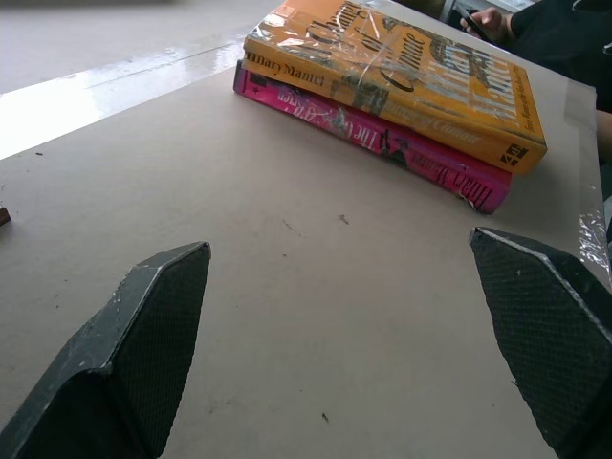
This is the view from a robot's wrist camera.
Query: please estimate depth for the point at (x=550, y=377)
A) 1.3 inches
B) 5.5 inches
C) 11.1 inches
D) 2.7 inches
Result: D
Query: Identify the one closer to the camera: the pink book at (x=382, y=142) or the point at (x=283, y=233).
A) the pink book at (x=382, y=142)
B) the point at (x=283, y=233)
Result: B
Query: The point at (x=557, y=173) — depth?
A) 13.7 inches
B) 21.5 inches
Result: A
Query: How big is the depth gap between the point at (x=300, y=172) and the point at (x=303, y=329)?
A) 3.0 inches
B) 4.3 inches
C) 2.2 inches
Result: A
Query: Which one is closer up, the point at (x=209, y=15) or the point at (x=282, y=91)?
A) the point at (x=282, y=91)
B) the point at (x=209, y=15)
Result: A
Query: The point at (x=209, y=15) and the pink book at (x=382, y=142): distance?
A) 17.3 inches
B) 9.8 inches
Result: B
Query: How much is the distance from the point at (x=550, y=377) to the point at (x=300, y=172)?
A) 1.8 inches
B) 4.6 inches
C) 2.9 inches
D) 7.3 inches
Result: D
